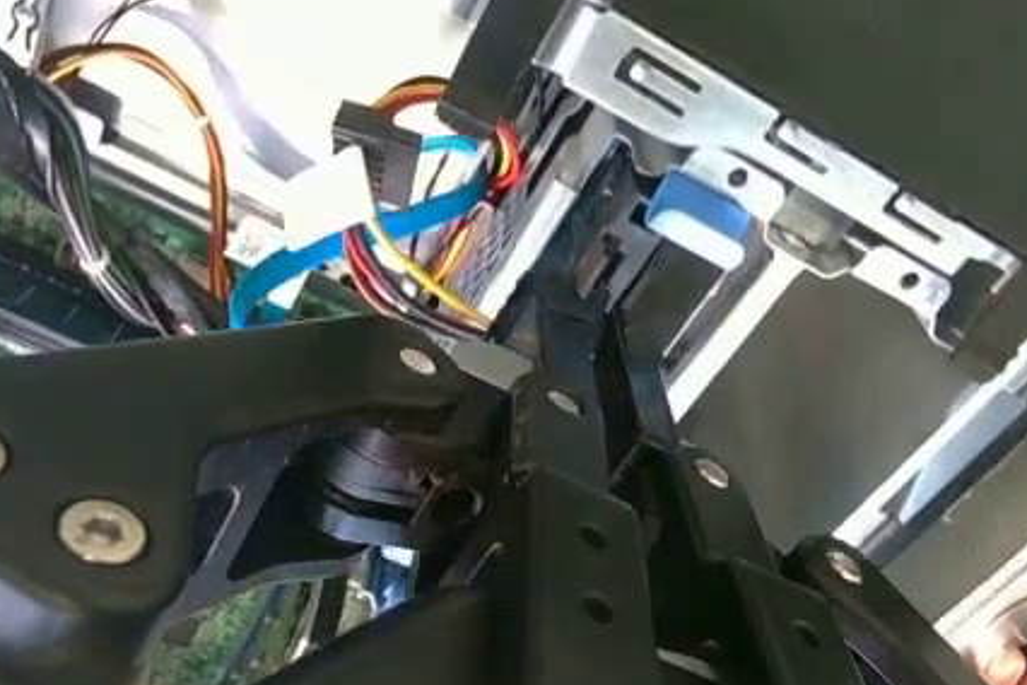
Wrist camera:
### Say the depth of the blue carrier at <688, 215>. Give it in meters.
From the viewpoint of this photo, the blue carrier at <688, 215> is 0.152 meters away.

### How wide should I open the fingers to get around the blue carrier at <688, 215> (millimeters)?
A gripper closing on the blue carrier at <688, 215> needs an opening of about 11 millimeters.

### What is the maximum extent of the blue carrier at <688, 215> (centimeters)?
The longest side of the blue carrier at <688, 215> is approximately 1.8 centimeters.

